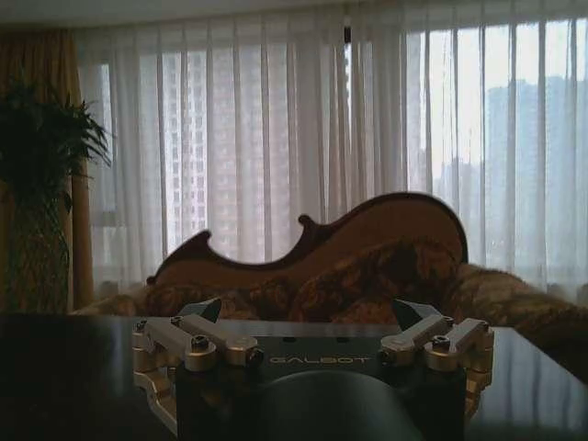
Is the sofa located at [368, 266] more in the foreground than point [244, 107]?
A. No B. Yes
B. Yes
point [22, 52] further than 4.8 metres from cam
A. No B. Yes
A. No
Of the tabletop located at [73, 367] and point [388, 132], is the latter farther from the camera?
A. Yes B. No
A. Yes
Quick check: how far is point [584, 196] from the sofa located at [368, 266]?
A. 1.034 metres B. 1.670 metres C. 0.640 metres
B. 1.670 metres
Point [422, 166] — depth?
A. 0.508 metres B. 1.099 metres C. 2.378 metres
C. 2.378 metres
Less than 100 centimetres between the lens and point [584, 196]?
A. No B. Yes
A. No
